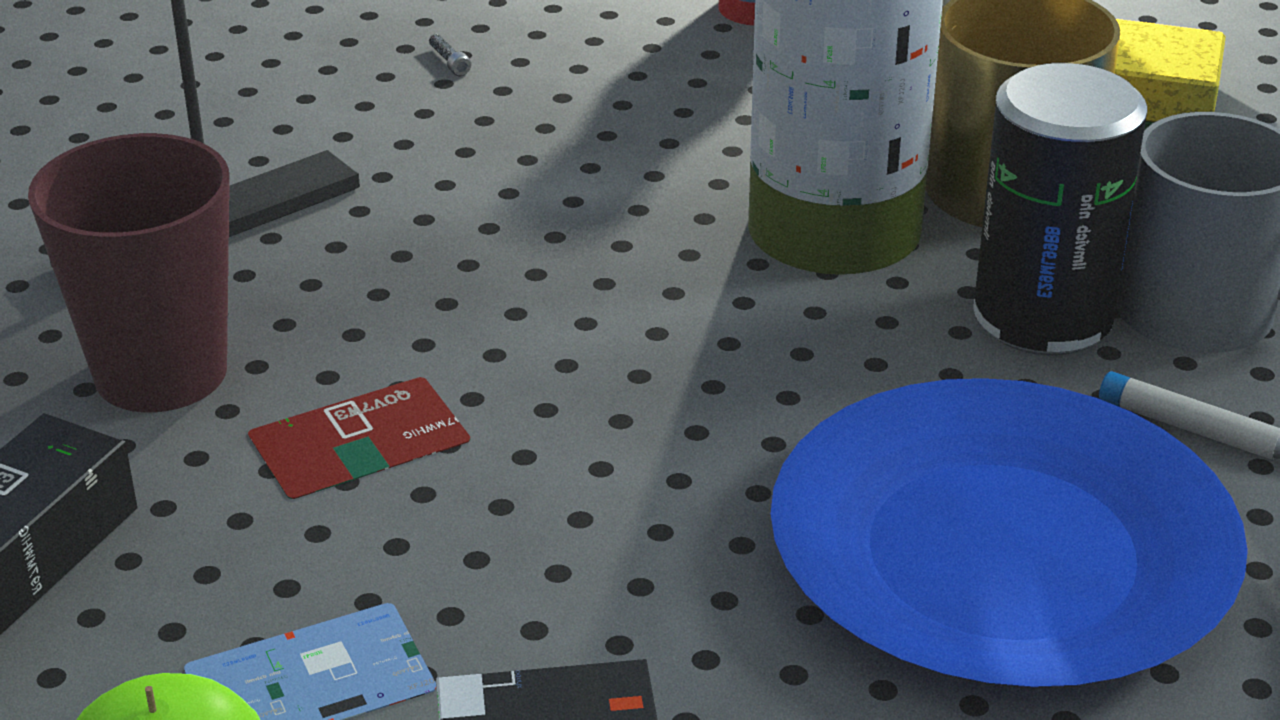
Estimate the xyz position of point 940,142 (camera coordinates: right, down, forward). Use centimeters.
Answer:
(15.2, -11.0, 107.8)

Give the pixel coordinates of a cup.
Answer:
(145, 277)

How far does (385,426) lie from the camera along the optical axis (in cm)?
94.8

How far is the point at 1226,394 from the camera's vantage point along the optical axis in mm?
967

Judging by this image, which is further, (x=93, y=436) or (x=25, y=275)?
(x=25, y=275)

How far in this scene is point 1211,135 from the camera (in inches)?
39.64

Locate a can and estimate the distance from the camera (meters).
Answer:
(1058,207), 0.940 meters

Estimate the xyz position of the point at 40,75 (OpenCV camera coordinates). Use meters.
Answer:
(-0.342, -0.162, 1.213)

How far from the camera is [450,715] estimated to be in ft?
2.088

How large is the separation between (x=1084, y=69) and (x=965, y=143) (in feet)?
0.358

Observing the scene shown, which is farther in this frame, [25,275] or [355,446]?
[25,275]

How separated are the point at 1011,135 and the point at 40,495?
440 millimetres

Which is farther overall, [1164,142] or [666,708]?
[1164,142]

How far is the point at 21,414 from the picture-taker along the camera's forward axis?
957 mm

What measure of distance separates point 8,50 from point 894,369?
22.75 inches

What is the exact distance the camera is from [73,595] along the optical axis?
860 millimetres

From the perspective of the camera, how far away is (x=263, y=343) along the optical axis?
3.283 ft

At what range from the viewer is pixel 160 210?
3.186 ft

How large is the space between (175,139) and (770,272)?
29.4 cm
